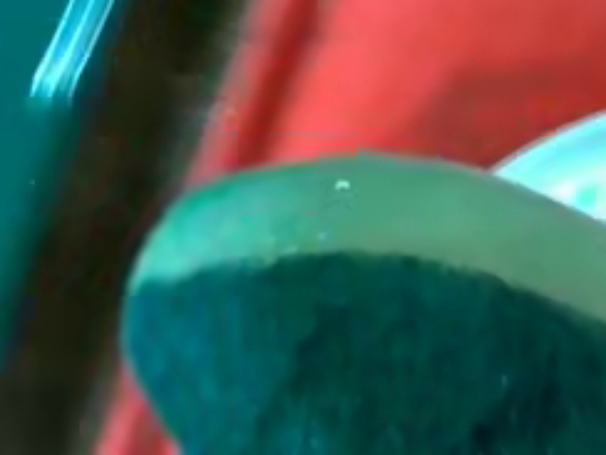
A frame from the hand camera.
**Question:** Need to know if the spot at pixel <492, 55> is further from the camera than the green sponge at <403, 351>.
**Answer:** Yes.

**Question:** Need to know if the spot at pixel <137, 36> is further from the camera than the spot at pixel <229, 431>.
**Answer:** Yes.

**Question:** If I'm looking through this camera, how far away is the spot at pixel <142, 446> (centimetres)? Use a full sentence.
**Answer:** The spot at pixel <142, 446> has a depth from the camera of 19.4 centimetres.

